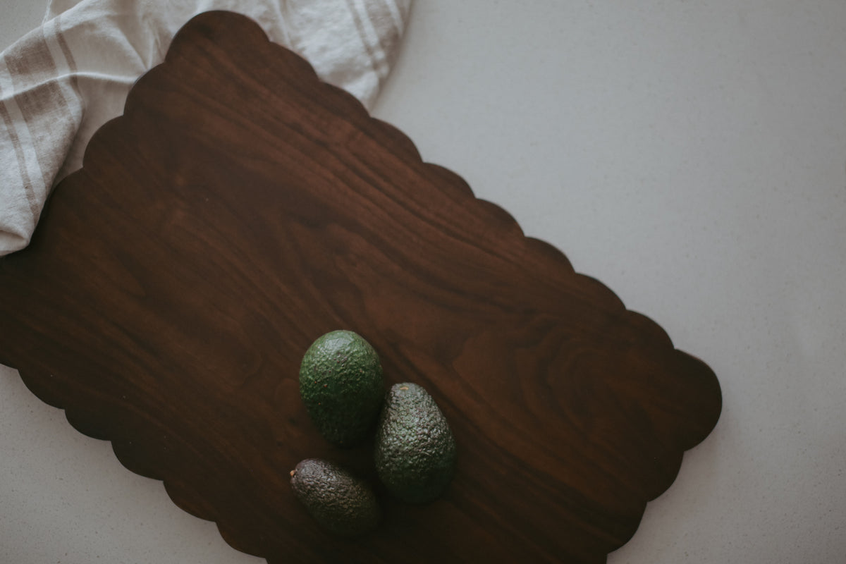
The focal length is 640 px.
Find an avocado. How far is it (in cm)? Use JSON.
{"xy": [414, 445], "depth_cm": 50.8}
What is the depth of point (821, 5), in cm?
65.6
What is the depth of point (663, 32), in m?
0.656
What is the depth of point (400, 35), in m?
0.640
